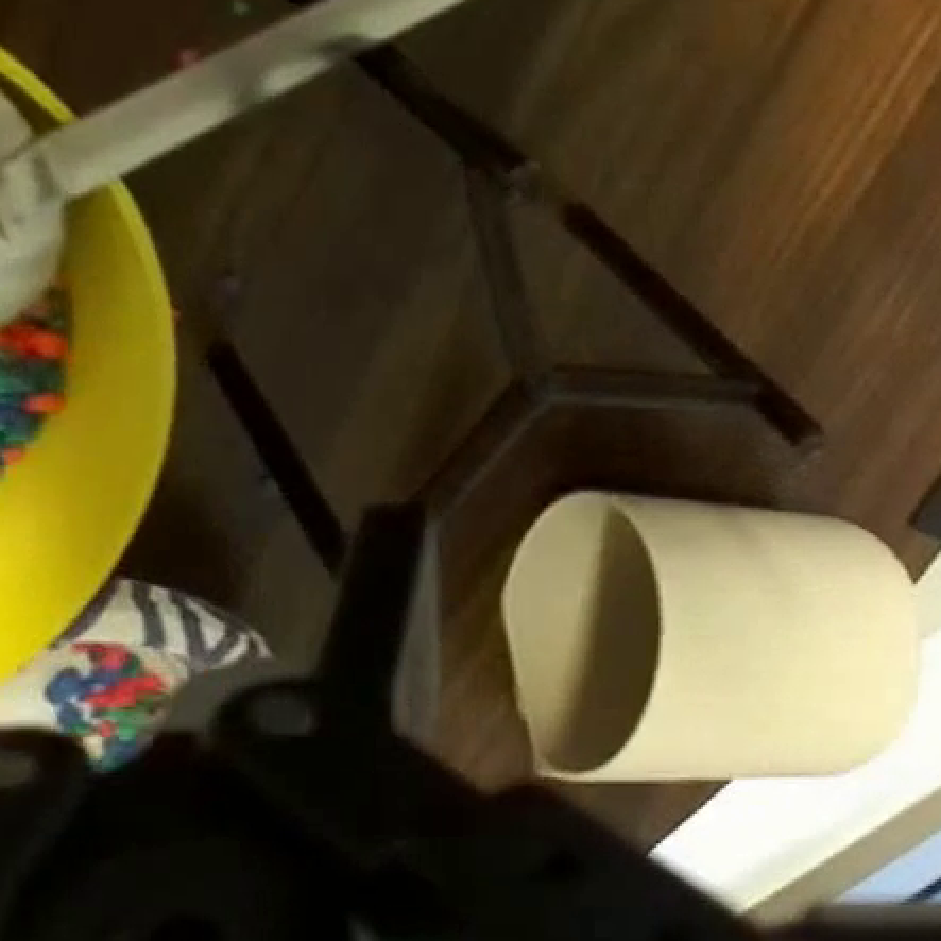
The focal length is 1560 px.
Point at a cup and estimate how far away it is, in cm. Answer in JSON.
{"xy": [708, 621], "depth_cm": 41.0}
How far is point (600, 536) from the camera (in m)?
0.446
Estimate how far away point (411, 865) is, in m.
0.091
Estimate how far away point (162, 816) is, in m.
0.111
